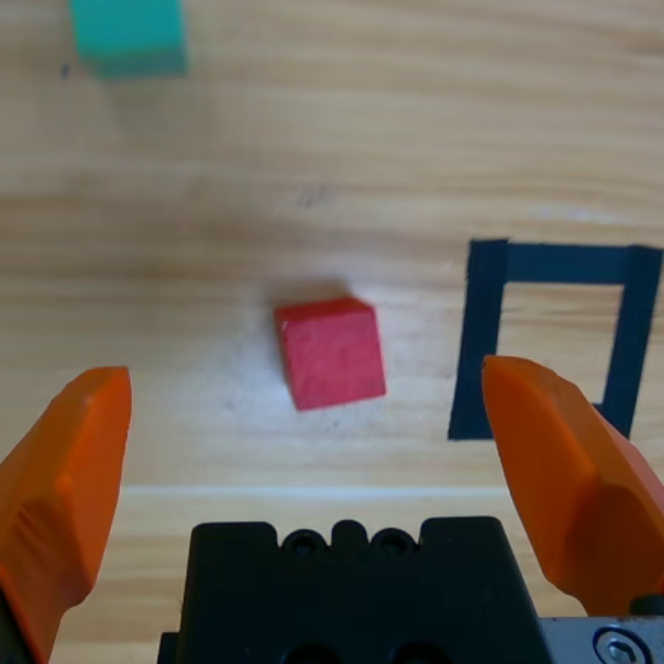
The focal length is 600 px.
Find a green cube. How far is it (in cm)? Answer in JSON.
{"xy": [129, 26], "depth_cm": 21.7}
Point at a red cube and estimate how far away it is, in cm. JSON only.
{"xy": [328, 338], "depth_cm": 25.2}
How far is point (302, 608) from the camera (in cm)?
7.0
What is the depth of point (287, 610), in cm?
6.9
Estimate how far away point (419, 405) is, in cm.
30.5
